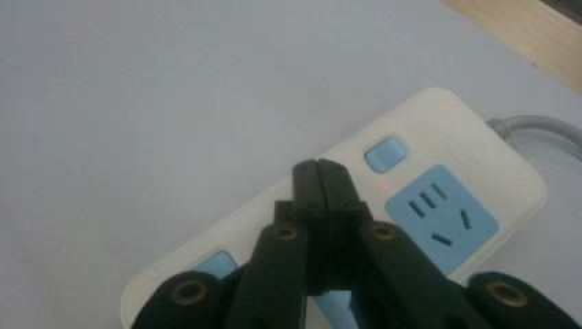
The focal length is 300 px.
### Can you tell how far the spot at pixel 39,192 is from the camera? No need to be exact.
14 centimetres.

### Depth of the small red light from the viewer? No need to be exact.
12 centimetres.

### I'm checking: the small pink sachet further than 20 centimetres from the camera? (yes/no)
Can't see any small pink sachet.

